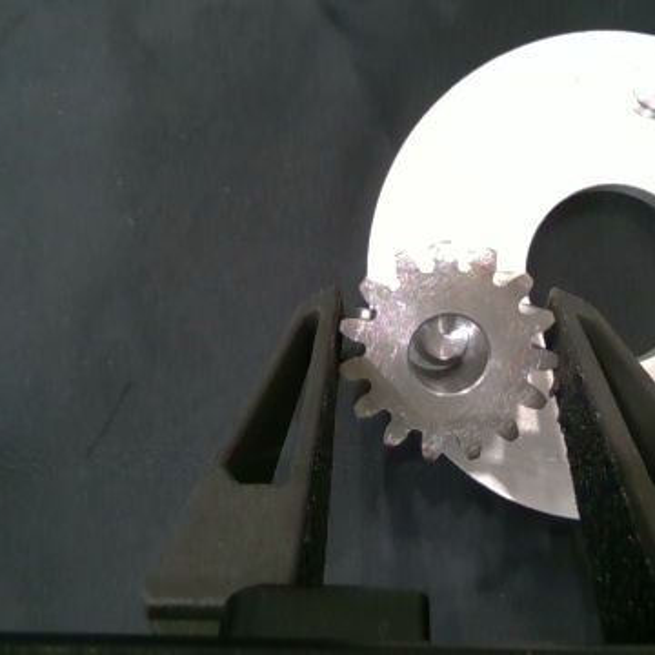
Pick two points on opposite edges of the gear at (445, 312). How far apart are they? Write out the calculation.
Real span ≈ 3.6 cm
Endpoints: (443, 244), (451, 435)
Span in the image = √((451 − 443)² + (435 − 244)²) = 191 px
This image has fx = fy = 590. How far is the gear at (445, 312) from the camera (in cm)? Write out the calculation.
Depth = focal length × real span / span in the image = 590 × 3.6 / 191 = 11.1 cm
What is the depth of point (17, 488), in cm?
16.7
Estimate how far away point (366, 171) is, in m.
0.17
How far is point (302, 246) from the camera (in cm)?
17.1
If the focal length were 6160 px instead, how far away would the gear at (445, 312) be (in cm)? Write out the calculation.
Depth = focal length × real span / span in the image = 6160 × 3.6 / 191 = 116.1 cm
